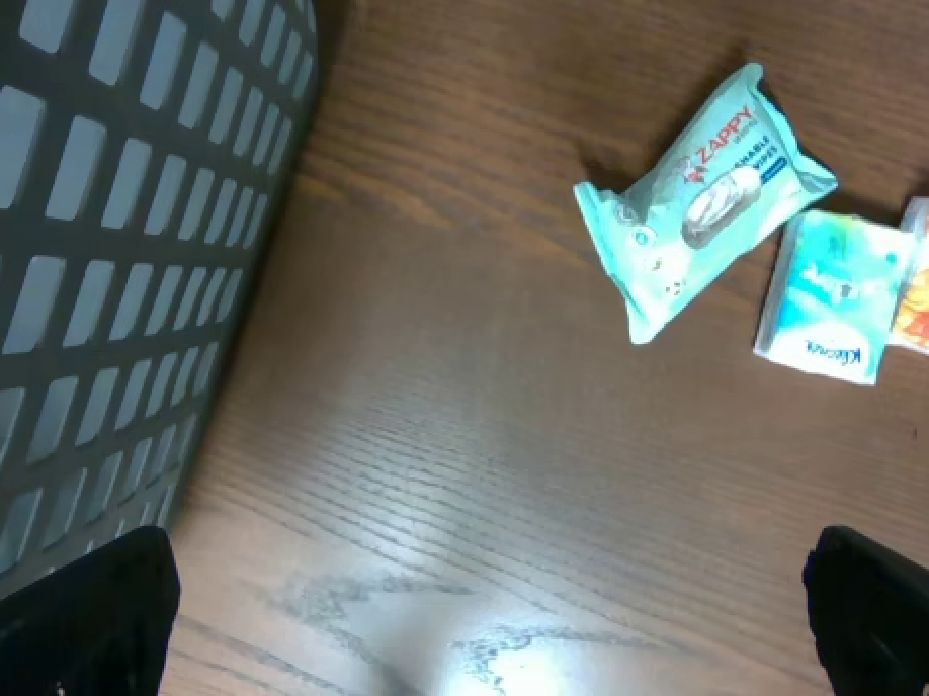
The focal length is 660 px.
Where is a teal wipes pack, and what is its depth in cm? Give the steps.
Location: (733, 181)
Edge pixels: (605, 268), (793, 134)
Size in pixels = sqrt((793 - 605)^2 + (268 - 134)^2) = 231 px
Physical size ≈ 10.3 cm
Depth = focal length * physical size / size in pixels = 660 * 10.3 / 231 = 29.4 cm
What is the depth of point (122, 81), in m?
0.169
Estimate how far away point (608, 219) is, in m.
0.301
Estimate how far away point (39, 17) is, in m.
0.136
